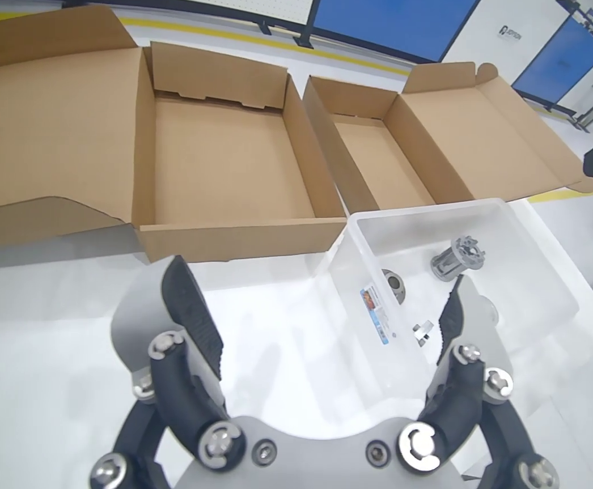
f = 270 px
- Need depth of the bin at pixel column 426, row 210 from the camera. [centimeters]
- 33.7 cm
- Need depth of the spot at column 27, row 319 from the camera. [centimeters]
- 24.2 cm
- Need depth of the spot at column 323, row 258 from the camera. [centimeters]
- 36.7 cm
